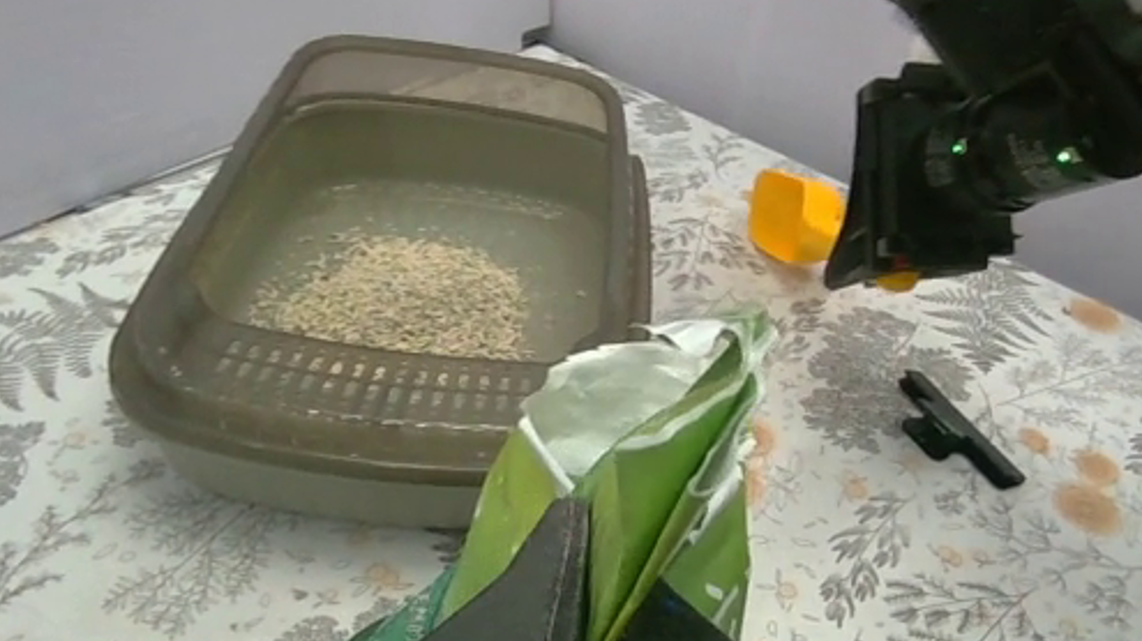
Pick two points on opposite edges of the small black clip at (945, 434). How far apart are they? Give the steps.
Actual size: about 8.6 cm
Edge pixels: (902, 391), (998, 487)
Apparent size = sqrt((998 - 902)^2 + (487 - 391)^2) = 136 px
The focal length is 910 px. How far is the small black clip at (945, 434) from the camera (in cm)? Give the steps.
Depth = focal length * actual size / apparent size = 910 * 8.6 / 136 = 57.5 cm
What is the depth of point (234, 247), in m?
0.537
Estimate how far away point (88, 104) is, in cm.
63.0
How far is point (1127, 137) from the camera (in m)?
0.362
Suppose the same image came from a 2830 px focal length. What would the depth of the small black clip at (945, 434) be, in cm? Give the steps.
Depth = focal length * actual size / apparent size = 2830 * 8.6 / 136 = 179.0 cm
